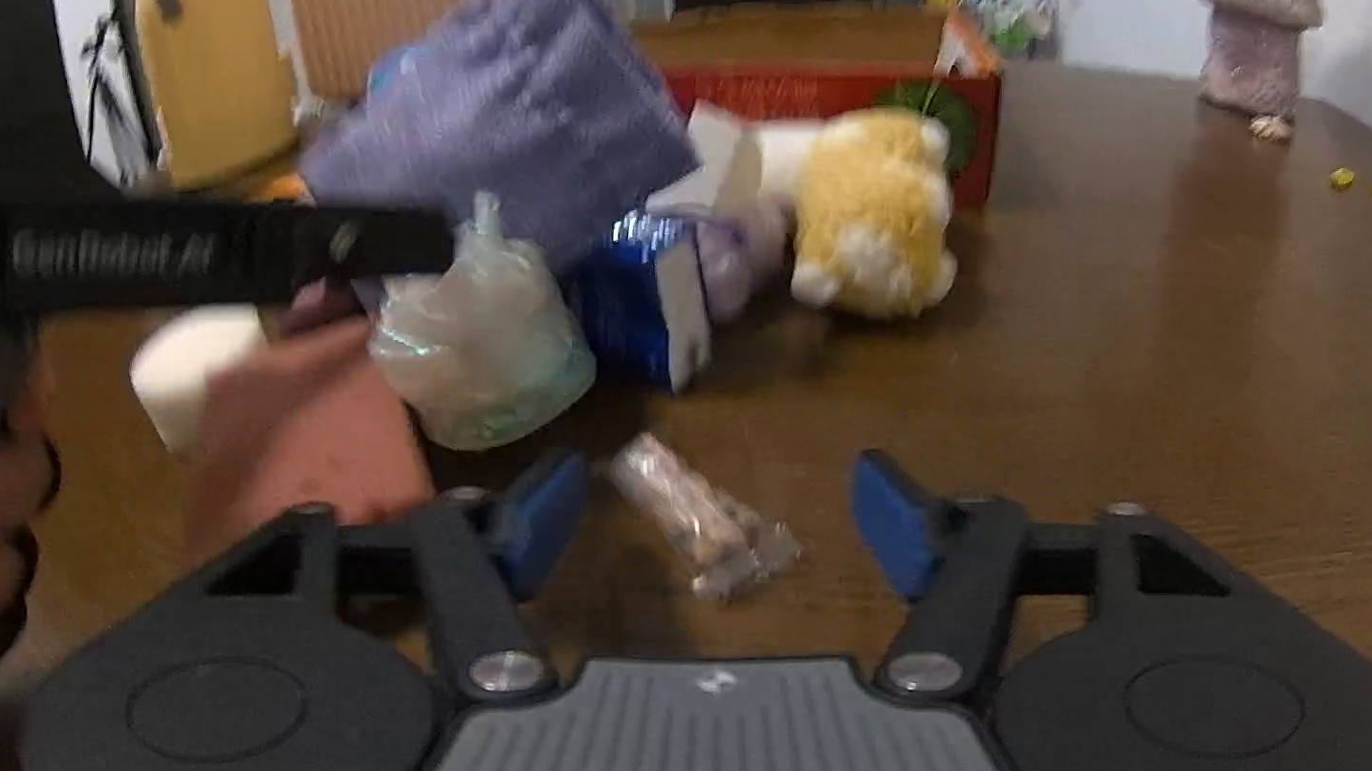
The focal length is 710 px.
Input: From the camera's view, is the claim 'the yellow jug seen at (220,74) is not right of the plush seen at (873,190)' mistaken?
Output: no
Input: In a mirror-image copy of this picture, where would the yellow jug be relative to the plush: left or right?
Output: right
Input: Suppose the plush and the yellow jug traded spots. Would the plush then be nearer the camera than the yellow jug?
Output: no
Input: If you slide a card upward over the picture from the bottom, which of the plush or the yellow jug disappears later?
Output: the yellow jug
